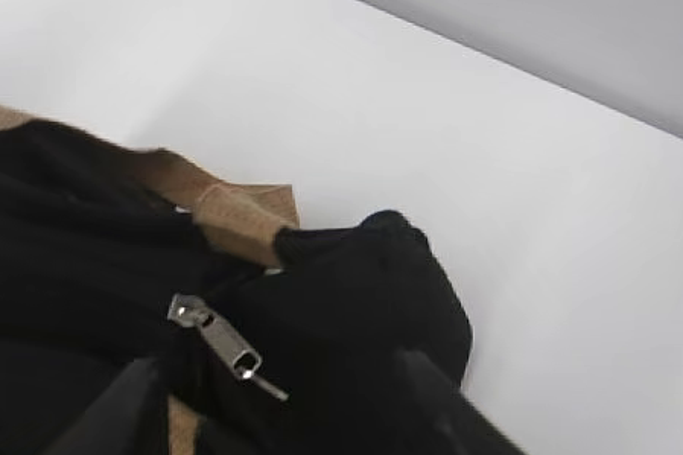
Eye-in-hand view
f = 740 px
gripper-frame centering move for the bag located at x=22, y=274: 75 millimetres left / 25 millimetres down
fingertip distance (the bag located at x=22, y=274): 134 millimetres
